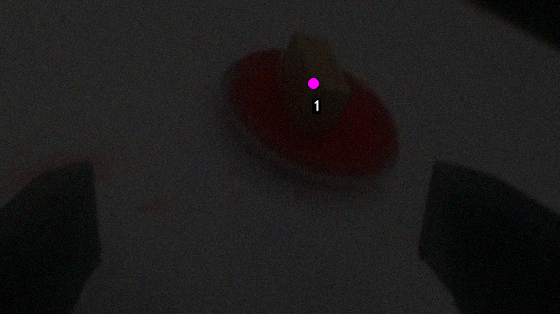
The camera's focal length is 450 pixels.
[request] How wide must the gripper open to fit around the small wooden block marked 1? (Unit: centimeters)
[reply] Around 2.5 cm across.
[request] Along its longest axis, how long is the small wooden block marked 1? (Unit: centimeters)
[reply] It's about 4.0 cm long.
